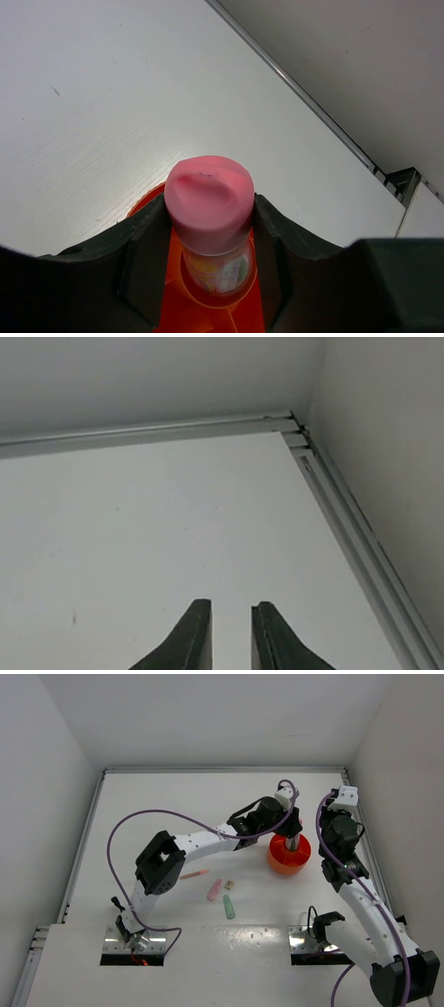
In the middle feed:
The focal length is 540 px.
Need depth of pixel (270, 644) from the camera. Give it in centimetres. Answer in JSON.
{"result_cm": 10.5}
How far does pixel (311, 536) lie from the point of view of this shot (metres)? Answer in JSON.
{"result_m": 0.571}
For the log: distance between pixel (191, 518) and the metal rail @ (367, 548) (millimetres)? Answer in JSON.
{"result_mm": 202}
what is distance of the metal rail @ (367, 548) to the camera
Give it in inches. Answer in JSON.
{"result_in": 23.7}
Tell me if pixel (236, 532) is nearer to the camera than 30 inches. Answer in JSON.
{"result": true}
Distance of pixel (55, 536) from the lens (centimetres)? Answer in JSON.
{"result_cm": 53.7}
